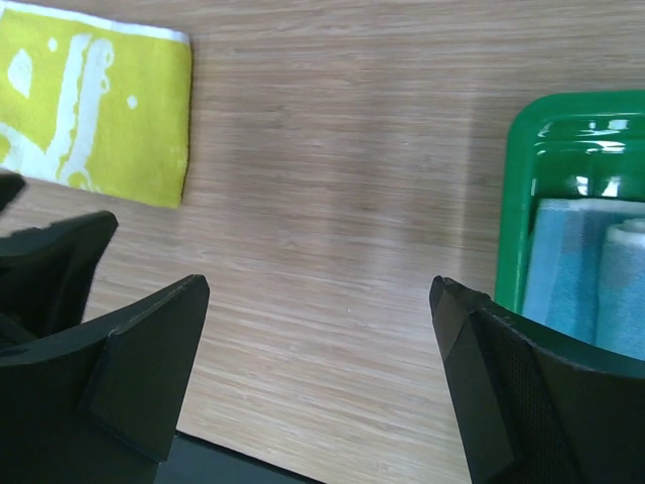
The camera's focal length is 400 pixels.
Q: hmm, the yellow towel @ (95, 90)... left of my hand or right?
A: left
Q: Horizontal alignment with the green tray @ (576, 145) requires moving which way, left or right?
A: right
